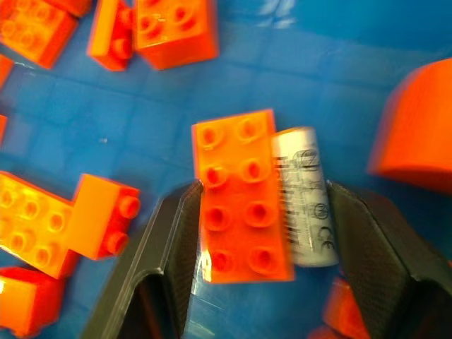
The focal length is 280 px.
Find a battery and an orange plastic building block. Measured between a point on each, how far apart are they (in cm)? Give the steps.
Battery: at (295, 150), depth ≈ 10.3 cm
Orange plastic building block: at (244, 239), depth ≈ 10.3 cm
Offset in the image plane ≈ 3.8 cm
Depth offset = 10.3 − 10.3 = 0.0 cm
Distance = √(offset in the image plane² + depth offset²) = √(3.8² + 0.0²) = 3.8 cm
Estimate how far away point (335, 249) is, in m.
0.097
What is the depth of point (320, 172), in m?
0.103
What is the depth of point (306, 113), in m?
0.118
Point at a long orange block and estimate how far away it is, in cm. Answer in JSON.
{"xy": [110, 47], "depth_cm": 13.4}
